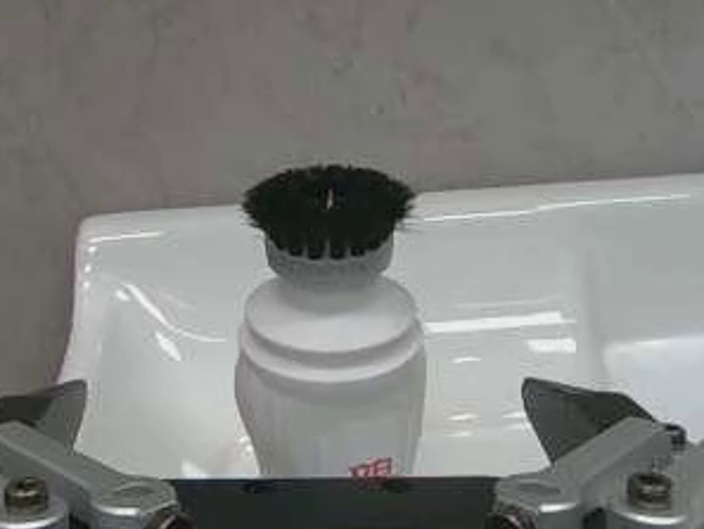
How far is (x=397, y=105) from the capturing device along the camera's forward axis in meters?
0.404

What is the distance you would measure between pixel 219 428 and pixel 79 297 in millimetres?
77

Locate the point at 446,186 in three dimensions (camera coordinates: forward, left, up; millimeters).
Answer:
(422, -41, 35)

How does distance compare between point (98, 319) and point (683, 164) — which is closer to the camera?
point (98, 319)

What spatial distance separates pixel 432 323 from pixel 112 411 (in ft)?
0.452

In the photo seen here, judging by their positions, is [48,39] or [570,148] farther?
[570,148]

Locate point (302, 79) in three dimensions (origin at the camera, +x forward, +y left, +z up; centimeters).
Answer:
(39.3, 2.2, 7.9)

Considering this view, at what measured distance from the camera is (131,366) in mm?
356

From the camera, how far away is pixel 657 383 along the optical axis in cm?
40.3

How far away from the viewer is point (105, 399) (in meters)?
0.332

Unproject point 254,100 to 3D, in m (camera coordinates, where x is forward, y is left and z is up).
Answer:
(0.394, 0.042, 0.070)

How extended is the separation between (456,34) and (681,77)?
0.103 metres

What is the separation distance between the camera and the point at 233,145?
0.401 meters

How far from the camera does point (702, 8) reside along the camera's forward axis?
40.6cm

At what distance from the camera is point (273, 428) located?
0.198 meters

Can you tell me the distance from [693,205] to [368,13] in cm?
16.2

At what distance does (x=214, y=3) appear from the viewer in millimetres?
375

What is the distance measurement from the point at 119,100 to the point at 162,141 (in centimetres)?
2.5

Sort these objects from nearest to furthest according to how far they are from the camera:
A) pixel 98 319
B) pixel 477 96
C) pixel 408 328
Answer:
pixel 408 328, pixel 98 319, pixel 477 96

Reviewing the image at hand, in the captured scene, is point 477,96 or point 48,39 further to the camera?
point 477,96

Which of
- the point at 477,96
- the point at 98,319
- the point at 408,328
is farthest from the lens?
the point at 477,96

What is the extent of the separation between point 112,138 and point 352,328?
0.236m

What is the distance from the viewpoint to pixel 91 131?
0.389 m
